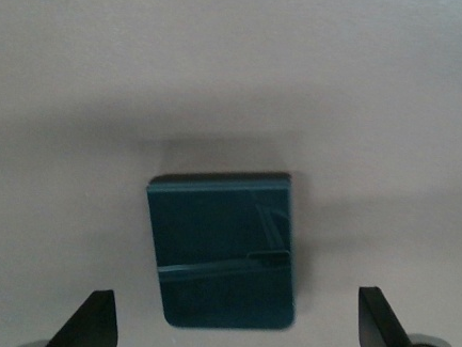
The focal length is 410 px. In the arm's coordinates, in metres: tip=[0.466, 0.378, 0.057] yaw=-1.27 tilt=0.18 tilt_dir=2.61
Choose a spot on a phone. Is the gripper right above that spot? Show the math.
Phone: pixel (224, 249)
Spot straight below the gripper: (253, 247)
Offset right in the picture ≈ -0.014 m
Offset up in the picture ≈ -0.002 m
Picture right, in the arm's axes = (cos(yaw), sin(yaw)) = (cos(-1.27), sin(-1.27)) = (0.296, -0.955)
Picture up, in the arm's axes = (-sin(yaw), cos(yaw)) = (0.955, 0.296)
Move = offset right × picture right + offset up × picture up = -0.014 × (0.296, -0.955) + (-0.002) × (0.955, 0.296) = (-0.006, 0.013) m
Target = tip + move = (0.466, 0.378) + (-0.006, 0.013) = (0.460, 0.391) m
Length of the move = √((-0.006)² + 0.013²) = 0.014 m
Lined up (within 0.02 m)? 0.014 < 0.02, so yes
